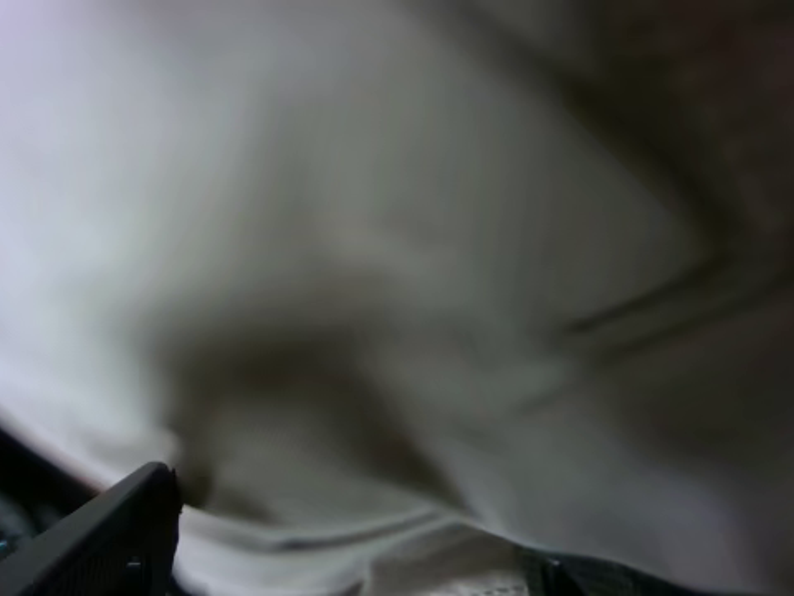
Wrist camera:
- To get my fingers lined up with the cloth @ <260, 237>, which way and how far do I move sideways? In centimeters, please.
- 1.5 centimeters left
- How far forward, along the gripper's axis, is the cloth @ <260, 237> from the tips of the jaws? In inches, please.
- 0.7 inches
